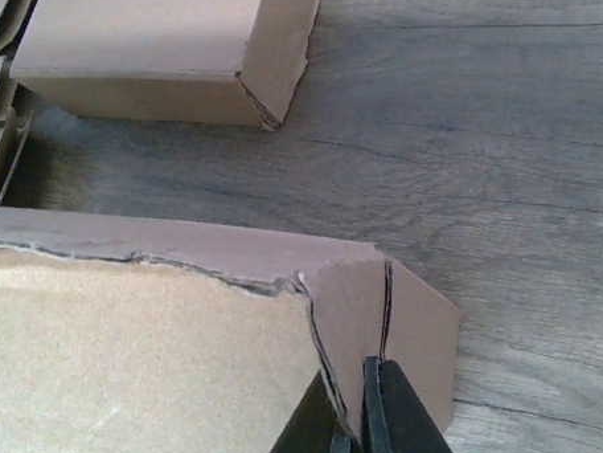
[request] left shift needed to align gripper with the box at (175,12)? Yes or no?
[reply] yes
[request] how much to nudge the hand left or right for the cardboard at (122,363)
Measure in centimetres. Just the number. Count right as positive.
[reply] -5.5
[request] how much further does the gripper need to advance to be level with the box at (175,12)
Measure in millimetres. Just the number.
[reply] 276
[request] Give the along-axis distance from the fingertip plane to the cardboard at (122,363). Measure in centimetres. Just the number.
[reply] 2.0
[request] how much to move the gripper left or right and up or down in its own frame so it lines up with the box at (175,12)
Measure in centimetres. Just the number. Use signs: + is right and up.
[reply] -11.8, 4.4
